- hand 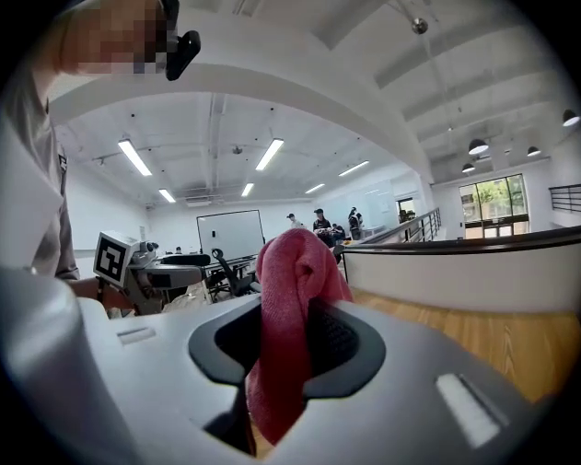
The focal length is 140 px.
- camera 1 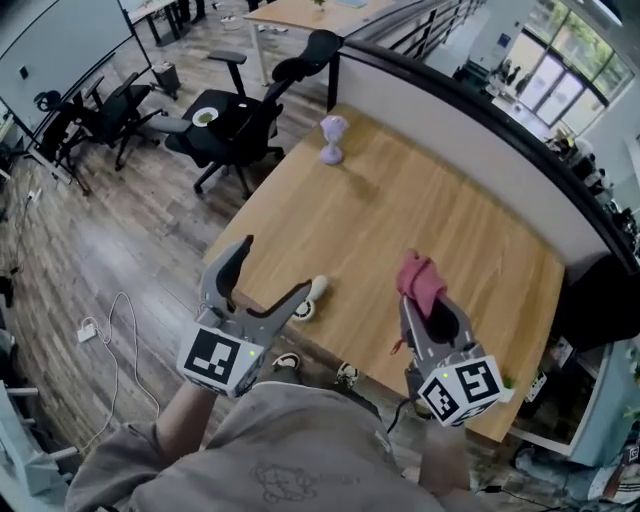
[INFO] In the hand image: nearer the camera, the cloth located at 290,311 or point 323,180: The cloth located at 290,311.
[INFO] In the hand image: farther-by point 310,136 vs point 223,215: 0.84 m.
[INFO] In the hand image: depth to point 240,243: 2.59 m.
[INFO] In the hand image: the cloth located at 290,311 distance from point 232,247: 2.70 m.
